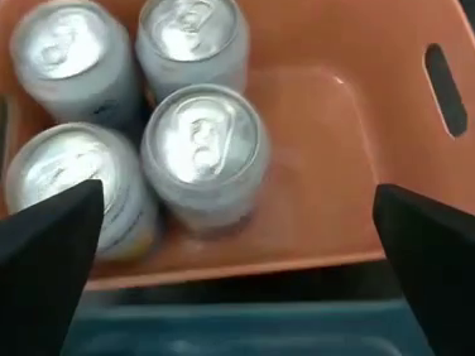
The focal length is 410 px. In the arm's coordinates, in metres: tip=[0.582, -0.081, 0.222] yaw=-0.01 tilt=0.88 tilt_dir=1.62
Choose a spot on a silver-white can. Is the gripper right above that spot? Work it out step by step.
Silver-white can: at (206, 142)
Spot straight below the gripper: (239, 304)
Offset right in the picture: about -0.014 m
Offset up in the picture: about 0.059 m
Picture right, in the arm's axes = (cos(yaw), sin(yaw)) = (cos(-0.01), sin(-0.01)) = (1.000, -0.010)
Picture up, in the arm's axes = (-sin(yaw), cos(yaw)) = (0.010, 1.000)
Move = offset right * picture right + offset up * picture up = -0.014 * (1.000, -0.010) + 0.059 * (0.010, 1.000) = (-0.013, 0.059) m
Target = tip + move = (0.582, -0.081) + (-0.013, 0.059) = (0.569, -0.022) m
Distance to move = sqrt((-0.013)^2 + 0.059^2) = 0.060 m
Lined up (within 0.02 m)? 0.060 >= 0.02, so no
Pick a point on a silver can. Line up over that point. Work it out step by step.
Silver can: at (192, 44)
Spot straight below the gripper: (239, 304)
Offset right in the picture: about -0.020 m
Offset up in the picture: about 0.111 m
Picture right, in the arm's axes = (cos(yaw), sin(yaw)) = (cos(-0.01), sin(-0.01)) = (1.000, -0.010)
Picture up, in the arm's axes = (-sin(yaw), cos(yaw)) = (0.010, 1.000)
Move = offset right * picture right + offset up * picture up = -0.020 * (1.000, -0.010) + 0.111 * (0.010, 1.000) = (-0.019, 0.111) m
Target = tip + move = (0.582, -0.081) + (-0.019, 0.111) = (0.563, 0.030) m
Distance to move = sqrt((-0.019)^2 + 0.111^2) = 0.113 m
Lined up before the move (within 0.02 m)? 0.113 >= 0.02, so no
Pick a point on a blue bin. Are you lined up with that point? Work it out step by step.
Blue bin: at (344, 328)
Spot straight below the gripper: (239, 304)
Offset right in the picture: about 0.067 m
Offset up in the picture: about -0.014 m
Picture right, in the arm's axes = (cos(yaw), sin(yaw)) = (cos(-0.01), sin(-0.01)) = (1.000, -0.010)
Picture up, in the arm's axes = (-sin(yaw), cos(yaw)) = (0.010, 1.000)
Move = offset right * picture right + offset up * picture up = 0.067 * (1.000, -0.010) + (-0.014) * (0.010, 1.000) = (0.067, -0.015) m
Target = tip + move = (0.582, -0.081) + (0.067, -0.015) = (0.649, -0.096) m
Distance to move = sqrt(0.067^2 + (-0.015)^2) = 0.069 m
Lined up (within 0.02 m)? 0.069 >= 0.02, so no
